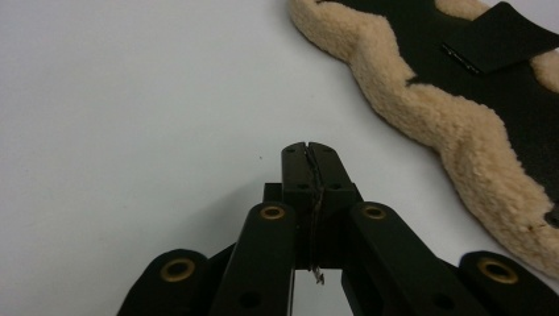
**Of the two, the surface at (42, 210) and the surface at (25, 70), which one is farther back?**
the surface at (25, 70)

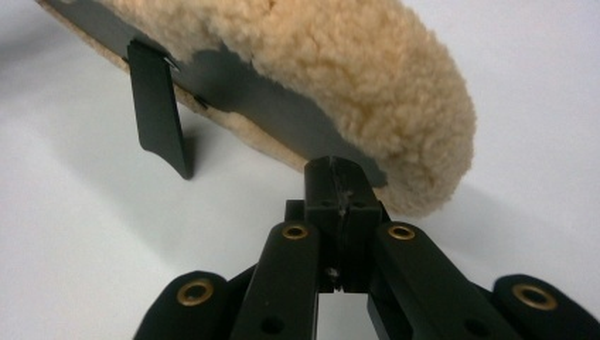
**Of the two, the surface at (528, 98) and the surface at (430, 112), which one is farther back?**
the surface at (528, 98)

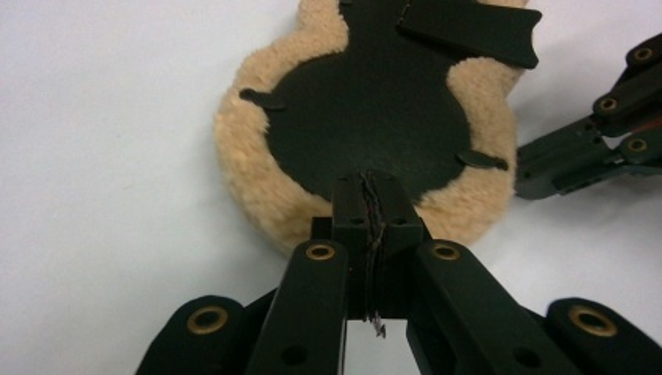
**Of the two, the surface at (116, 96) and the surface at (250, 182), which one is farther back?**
the surface at (116, 96)

